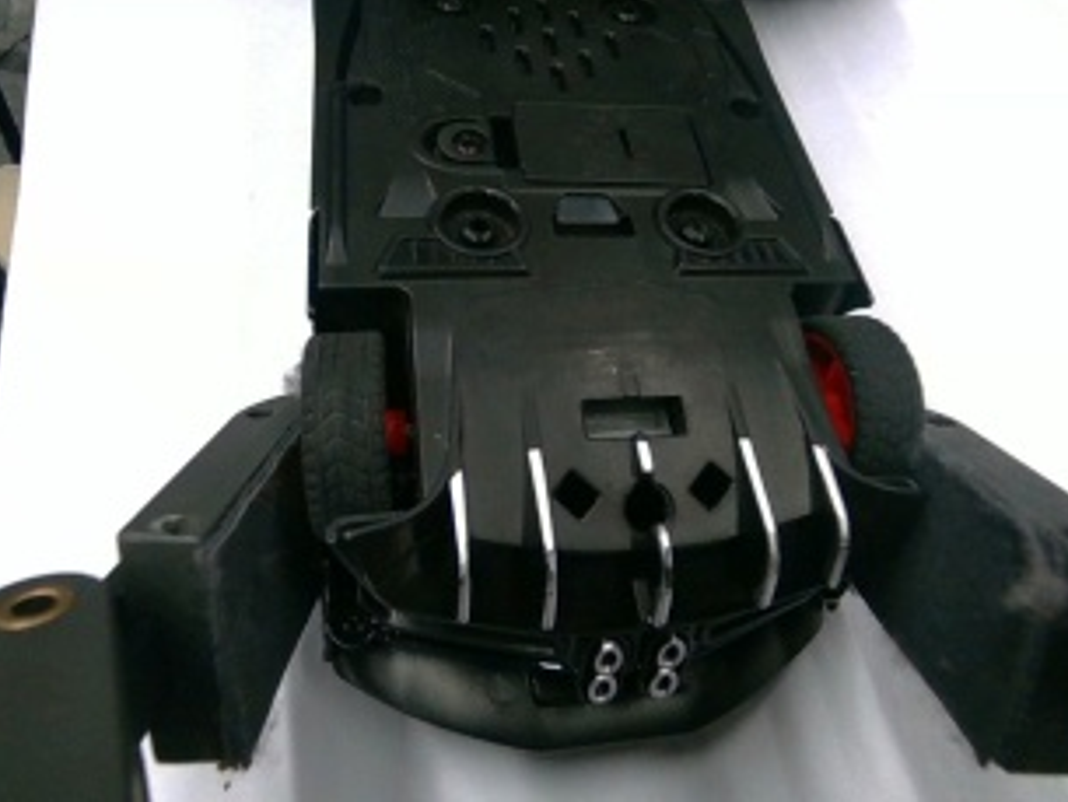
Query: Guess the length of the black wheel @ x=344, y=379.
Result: 1.9 centimeters
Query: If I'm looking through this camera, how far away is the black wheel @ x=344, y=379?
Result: 7.7 centimeters
